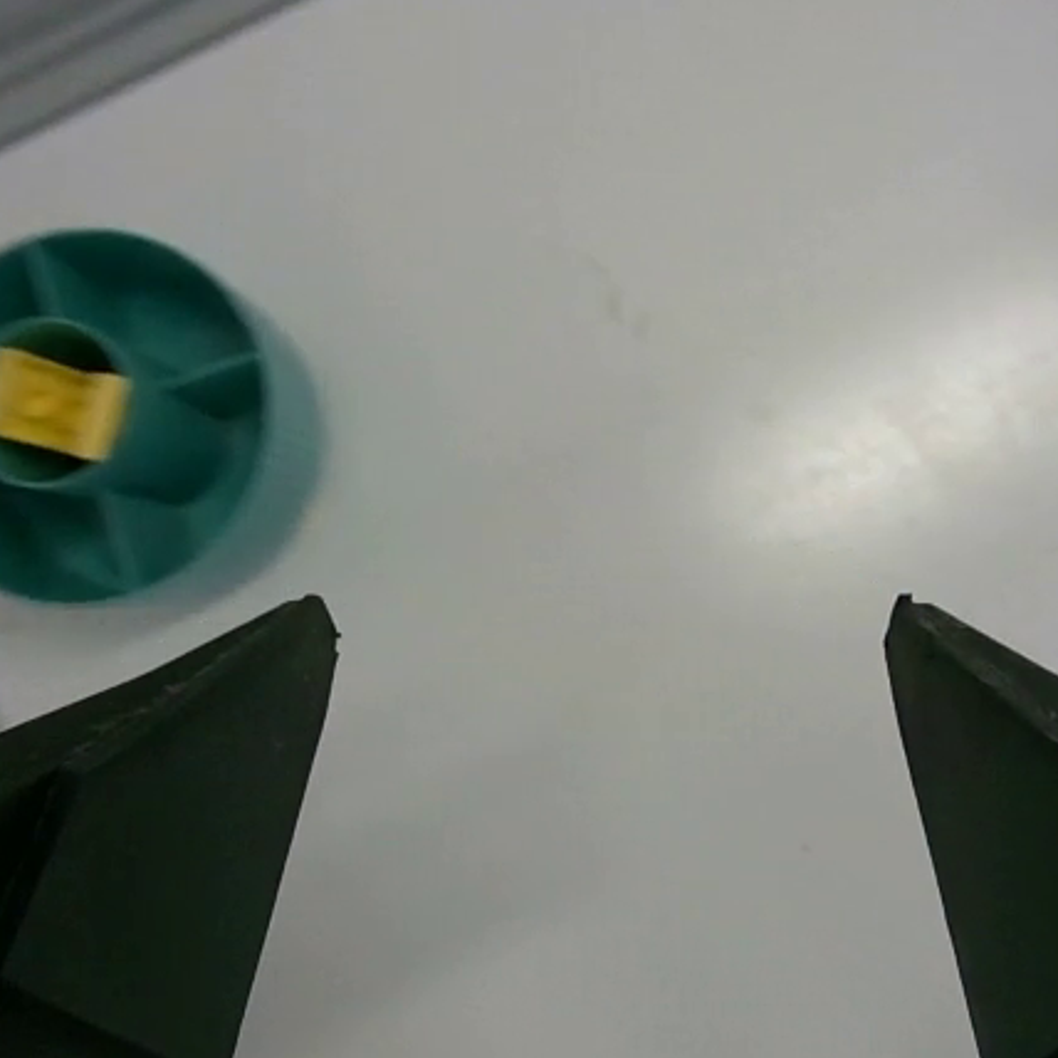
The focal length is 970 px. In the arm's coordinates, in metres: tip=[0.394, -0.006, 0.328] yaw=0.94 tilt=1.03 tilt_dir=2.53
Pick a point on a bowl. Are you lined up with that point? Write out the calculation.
Bowl: pixel (287, 451)
Spot straight below the gripper: (658, 650)
Offset right in the image ~ -0.146 m
Offset up in the image ~ 0.080 m
Image right, in the arm's axes = (cos(yaw), sin(yaw)) = (cos(0.94), sin(0.94)) = (0.590, 0.808)
Image up, in the arm's axes = (-sin(yaw), cos(yaw)) = (-0.808, 0.590)
Move = offset right * image right + offset up * image up = -0.146 * (0.590, 0.808) + 0.080 * (-0.808, 0.590) = (-0.151, -0.071) m
Goal = tip + move = (0.394, -0.006) + (-0.151, -0.071) = (0.243, -0.077) m
Length of the move = sqrt((-0.151)**2 + (-0.071)**2) = 0.167 m
Lined up (within 0.02 m)? 0.167 >= 0.02, so no
